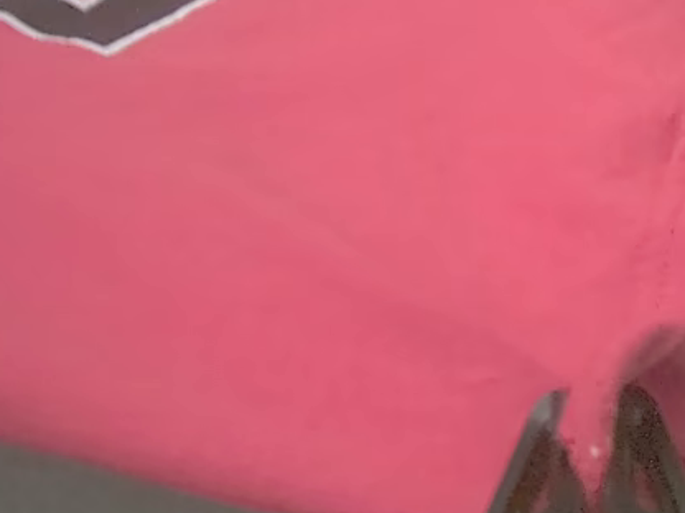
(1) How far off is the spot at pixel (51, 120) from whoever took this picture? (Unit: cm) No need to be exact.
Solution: roughly 21 cm
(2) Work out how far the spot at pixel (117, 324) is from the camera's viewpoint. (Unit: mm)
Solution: roughly 170 mm
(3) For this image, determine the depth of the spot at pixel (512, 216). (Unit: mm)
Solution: roughly 176 mm
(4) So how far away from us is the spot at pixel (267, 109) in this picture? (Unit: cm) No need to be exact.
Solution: roughly 21 cm
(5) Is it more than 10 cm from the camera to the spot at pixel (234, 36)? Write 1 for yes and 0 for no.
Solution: 1
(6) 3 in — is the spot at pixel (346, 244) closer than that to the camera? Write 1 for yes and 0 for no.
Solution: 0
